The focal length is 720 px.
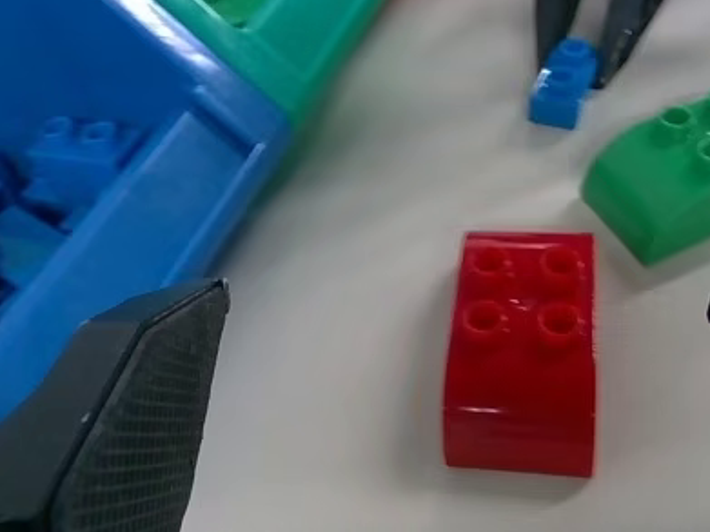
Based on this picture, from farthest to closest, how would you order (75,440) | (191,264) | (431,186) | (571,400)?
(431,186) > (191,264) > (571,400) > (75,440)

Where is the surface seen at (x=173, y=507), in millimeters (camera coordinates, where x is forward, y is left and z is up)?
(81, 20, -27)

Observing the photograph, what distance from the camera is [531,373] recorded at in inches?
5.75

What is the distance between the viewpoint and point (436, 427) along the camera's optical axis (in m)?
0.168

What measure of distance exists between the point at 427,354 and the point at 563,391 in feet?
0.148

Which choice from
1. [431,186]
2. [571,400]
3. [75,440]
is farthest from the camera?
[431,186]

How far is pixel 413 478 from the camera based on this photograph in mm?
162

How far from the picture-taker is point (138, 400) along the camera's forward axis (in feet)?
0.238

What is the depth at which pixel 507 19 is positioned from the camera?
26.9 centimetres

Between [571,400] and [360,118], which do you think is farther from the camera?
[360,118]

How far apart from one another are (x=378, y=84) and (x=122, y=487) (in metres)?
0.211

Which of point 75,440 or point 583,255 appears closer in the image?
point 75,440

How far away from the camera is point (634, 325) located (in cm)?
17.5

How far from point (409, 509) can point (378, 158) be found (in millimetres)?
117

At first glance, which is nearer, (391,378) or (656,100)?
(391,378)

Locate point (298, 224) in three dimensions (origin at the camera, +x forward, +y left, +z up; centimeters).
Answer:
(22.2, 1.7, 1.3)

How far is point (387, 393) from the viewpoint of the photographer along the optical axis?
17.7 centimetres

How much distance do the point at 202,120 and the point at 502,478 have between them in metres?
0.115

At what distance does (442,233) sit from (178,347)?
131 mm

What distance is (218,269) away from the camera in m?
0.218

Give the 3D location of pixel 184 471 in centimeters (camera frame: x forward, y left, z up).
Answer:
(8.6, 2.0, -2.4)

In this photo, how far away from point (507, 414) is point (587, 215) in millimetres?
79

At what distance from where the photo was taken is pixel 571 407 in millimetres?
142
